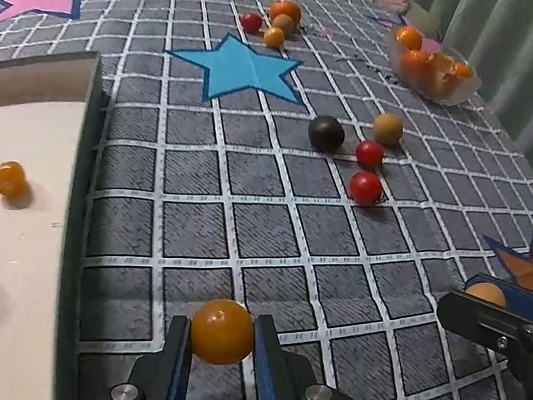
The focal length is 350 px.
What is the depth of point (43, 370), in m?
0.133
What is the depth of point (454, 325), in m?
0.128
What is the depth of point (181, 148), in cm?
22.4
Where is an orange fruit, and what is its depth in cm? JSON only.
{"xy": [405, 35], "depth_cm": 33.1}
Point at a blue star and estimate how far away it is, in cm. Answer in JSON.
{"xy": [233, 66], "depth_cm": 29.6}
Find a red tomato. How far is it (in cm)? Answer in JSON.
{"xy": [364, 183], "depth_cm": 21.0}
